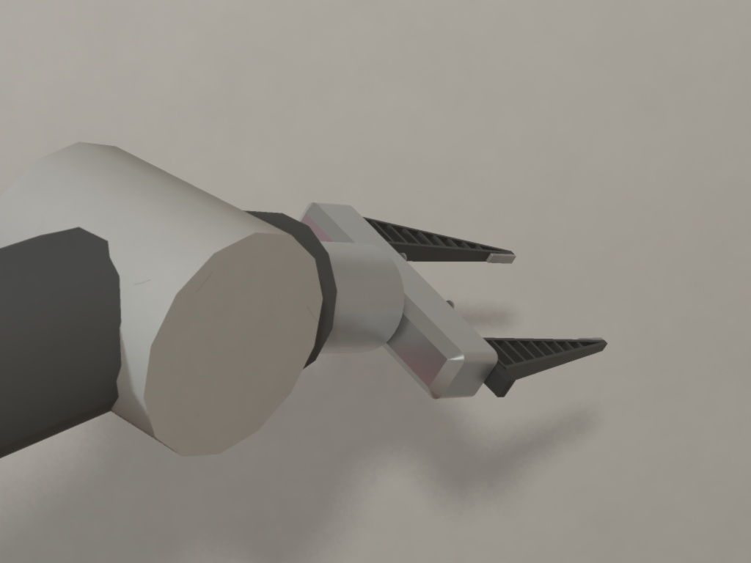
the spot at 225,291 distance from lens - 63.9 cm
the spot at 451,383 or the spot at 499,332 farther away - The spot at 499,332
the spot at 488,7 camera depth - 100.7 cm
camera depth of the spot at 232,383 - 66.2 cm
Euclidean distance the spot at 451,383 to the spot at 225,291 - 15.5 cm
